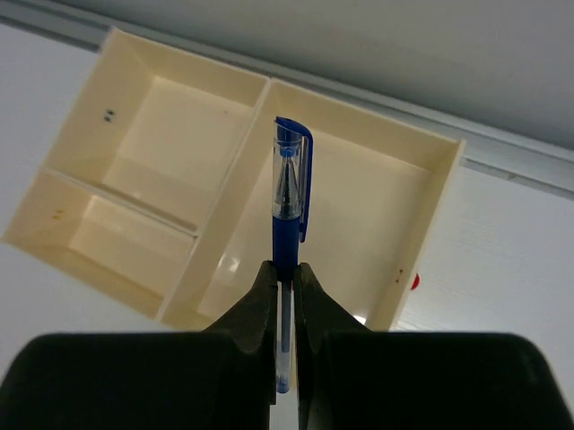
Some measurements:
What's the range from the camera to the point at <515, 151>?
=> 12.6in
What's the range from the camera to the point at <154, 87>?
=> 14.9in
What's the range from the camera to the point at <37, 279>?
=> 14.2in
What's the range from the camera to the point at <355, 310>?
=> 12.3in
